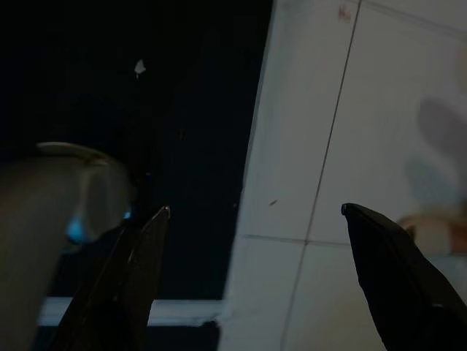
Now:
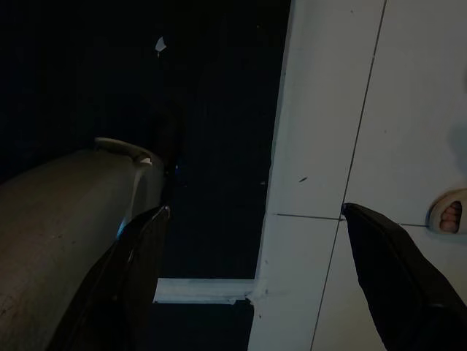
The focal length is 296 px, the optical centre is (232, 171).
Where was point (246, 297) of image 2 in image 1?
[212, 319]
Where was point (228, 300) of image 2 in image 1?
[194, 322]
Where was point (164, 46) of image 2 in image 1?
[143, 68]
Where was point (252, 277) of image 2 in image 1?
[220, 298]
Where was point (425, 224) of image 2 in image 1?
hidden
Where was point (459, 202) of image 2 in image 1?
[413, 226]
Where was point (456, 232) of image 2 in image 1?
hidden
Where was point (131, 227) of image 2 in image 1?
on the gripper
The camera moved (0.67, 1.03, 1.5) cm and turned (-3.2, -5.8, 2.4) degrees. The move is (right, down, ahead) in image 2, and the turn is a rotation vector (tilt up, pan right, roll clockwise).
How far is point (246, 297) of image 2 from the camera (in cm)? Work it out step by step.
Match in image 1: (212, 319)
Lens distortion: small
Corrected for the turn = (212, 319) rotated by (3.2, 5.8, -2.4) degrees = (248, 299)
Parallax in x = 248 - 246 = 2 px, too small to triangulate
Estimated depth: about 70.6 cm
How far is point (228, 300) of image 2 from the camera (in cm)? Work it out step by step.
Match in image 1: (194, 322)
Lens distortion: small
Corrected for the turn = (194, 322) rotated by (3.2, 5.8, -2.4) degrees = (231, 302)
Parallax in x = 231 - 228 = 3 px, too small to triangulate
Estimated depth: about 70.1 cm
